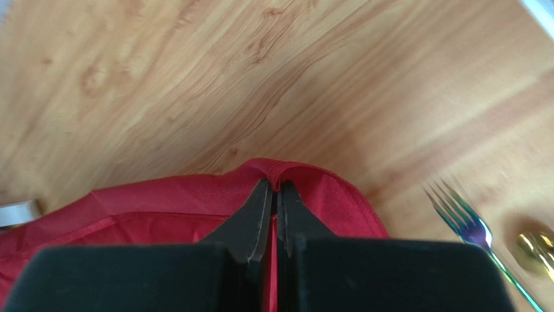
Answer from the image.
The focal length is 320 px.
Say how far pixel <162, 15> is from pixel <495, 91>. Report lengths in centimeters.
Straight-line distance, pixel <162, 15> to pixel <495, 91>: 32 centimeters.
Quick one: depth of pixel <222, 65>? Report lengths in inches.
In camera coordinates, pixel <222, 65> has a depth of 13 inches.
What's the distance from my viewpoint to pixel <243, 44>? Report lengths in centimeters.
The z-distance from the camera to pixel <243, 44> is 31 centimeters.
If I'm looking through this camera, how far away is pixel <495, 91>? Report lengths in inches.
The depth of pixel <495, 91> is 10 inches.
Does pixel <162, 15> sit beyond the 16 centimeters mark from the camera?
Yes
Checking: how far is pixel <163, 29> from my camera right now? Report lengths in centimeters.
Pixel <163, 29> lies at roughly 33 centimeters from the camera.
